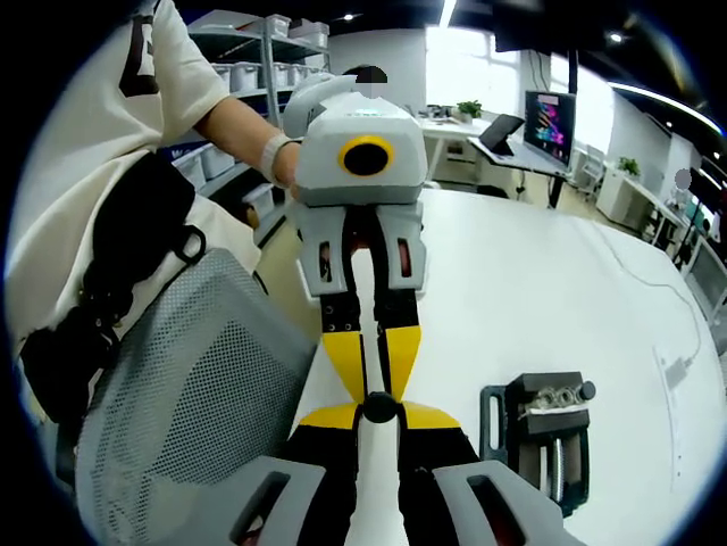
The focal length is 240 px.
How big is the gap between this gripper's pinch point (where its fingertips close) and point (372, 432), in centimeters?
10.2

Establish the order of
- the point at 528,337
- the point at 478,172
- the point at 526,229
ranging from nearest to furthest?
1. the point at 528,337
2. the point at 526,229
3. the point at 478,172

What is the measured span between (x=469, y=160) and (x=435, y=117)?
44.62 inches

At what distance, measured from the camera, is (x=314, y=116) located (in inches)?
4.13

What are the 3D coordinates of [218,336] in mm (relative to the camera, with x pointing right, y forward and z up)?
(-145, 187, -44)

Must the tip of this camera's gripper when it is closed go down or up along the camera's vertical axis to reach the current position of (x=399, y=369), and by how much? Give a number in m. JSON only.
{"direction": "up", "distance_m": 0.018}

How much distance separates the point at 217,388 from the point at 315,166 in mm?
204

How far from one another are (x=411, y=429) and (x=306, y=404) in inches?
6.74

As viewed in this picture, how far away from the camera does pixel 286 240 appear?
5.791 ft

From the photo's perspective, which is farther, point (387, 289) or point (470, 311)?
point (470, 311)

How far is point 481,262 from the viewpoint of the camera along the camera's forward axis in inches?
14.28

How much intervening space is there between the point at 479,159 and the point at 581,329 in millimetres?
2999

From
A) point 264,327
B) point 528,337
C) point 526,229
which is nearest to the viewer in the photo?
point 264,327

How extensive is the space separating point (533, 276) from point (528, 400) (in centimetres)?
23.5

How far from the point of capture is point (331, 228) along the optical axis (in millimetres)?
144

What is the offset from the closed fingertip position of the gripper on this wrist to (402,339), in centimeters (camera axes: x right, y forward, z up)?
(1.1, 0.4, 3.4)

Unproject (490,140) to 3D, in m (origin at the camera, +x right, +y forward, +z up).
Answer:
(0.368, 0.601, 0.474)

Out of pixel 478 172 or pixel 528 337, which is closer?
pixel 528 337

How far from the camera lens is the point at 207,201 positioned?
20.1 cm

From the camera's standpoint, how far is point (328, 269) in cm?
14.0

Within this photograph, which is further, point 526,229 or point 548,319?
point 526,229

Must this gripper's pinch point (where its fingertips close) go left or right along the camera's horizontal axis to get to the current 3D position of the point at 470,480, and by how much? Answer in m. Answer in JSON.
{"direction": "right", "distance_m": 0.023}

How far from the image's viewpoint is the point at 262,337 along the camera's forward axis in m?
0.226

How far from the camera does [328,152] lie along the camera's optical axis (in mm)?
104

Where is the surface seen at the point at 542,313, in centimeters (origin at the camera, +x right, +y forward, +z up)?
(23.8, 28.3, -3.5)

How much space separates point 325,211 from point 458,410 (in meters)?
0.213

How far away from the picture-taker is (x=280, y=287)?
1408 mm
